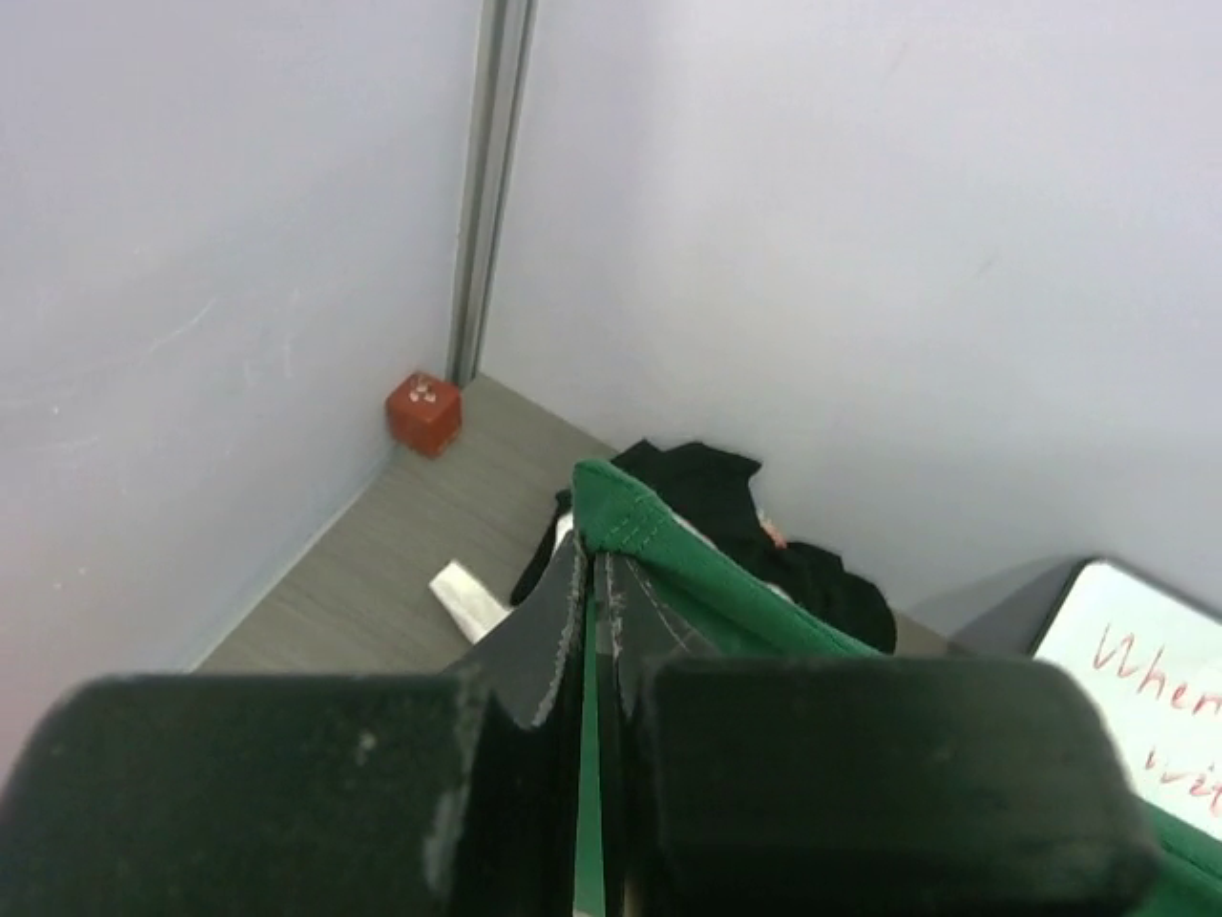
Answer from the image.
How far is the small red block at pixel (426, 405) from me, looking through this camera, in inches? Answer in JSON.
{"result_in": 29.0}
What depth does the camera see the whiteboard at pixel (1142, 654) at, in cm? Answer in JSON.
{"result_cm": 62.3}
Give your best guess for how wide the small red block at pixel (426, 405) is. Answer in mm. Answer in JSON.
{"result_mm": 76}
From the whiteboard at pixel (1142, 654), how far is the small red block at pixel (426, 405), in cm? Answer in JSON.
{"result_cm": 67.5}
